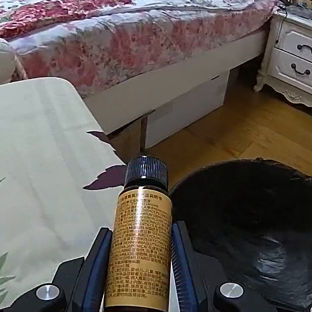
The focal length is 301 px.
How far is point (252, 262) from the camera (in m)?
0.38
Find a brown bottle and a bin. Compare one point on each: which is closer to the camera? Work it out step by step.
Brown bottle: pixel (137, 248), depth ≈ 10.2 cm
Bin: pixel (254, 239), depth ≈ 40.6 cm
Comparison: 10.2 < 40.6
Closer to the camera: brown bottle
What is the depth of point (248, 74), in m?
1.87
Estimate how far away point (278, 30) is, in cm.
149.3
